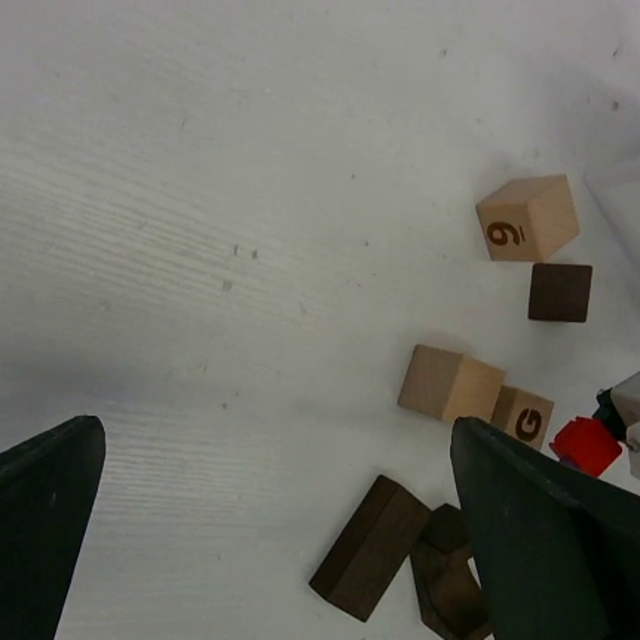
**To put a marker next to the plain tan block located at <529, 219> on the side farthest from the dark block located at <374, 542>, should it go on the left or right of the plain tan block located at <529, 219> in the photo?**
right

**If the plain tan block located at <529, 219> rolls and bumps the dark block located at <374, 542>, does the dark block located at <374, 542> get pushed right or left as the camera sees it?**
left

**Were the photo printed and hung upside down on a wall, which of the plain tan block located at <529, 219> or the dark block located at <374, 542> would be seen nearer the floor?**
the plain tan block

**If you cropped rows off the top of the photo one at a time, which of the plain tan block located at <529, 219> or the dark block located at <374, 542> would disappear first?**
the plain tan block

